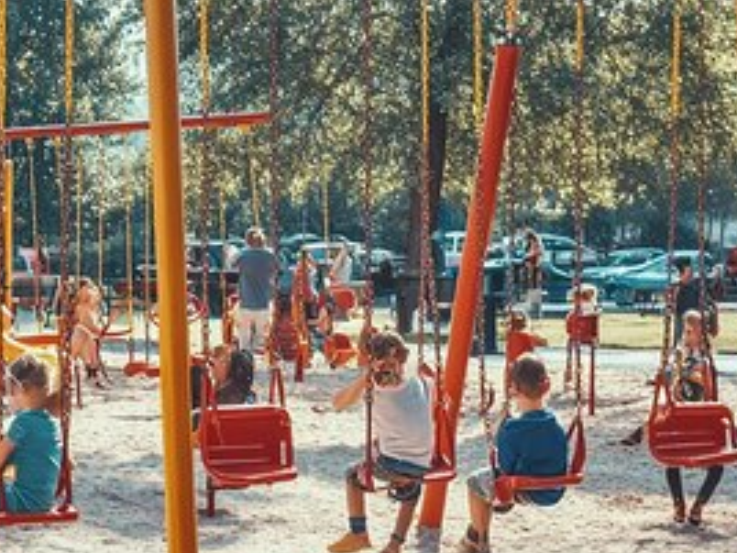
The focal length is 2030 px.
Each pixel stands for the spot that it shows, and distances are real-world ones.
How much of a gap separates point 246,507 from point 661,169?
28732 mm

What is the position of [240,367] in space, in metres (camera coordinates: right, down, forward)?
(-0.96, 0.68, 15.25)

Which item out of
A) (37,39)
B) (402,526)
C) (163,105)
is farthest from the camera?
(37,39)

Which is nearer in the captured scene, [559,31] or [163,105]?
[163,105]

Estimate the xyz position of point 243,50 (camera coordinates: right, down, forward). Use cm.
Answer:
(-206, -372, 3337)

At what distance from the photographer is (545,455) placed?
1072 cm

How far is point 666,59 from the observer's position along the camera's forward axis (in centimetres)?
3358

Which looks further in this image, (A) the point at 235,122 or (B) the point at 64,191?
(A) the point at 235,122

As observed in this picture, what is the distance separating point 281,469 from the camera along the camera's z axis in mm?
10622

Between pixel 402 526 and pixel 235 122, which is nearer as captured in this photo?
pixel 402 526

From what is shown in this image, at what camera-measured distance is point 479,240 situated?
1232cm

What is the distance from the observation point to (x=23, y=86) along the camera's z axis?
55.1m

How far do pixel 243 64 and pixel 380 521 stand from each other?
2129 cm

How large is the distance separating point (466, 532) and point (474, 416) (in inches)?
337

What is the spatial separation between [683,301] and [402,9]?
11.3 meters

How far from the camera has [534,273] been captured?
83.8 feet

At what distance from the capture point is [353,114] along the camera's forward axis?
3451 cm

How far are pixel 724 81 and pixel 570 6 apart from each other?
287cm

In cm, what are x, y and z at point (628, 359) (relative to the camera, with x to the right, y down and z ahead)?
(373, 118, 2941)

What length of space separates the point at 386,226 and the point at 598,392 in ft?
153

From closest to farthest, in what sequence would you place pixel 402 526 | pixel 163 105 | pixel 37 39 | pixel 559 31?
pixel 163 105 < pixel 402 526 < pixel 559 31 < pixel 37 39

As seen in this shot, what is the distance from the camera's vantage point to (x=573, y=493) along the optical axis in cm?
1472

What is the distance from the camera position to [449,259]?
4464cm
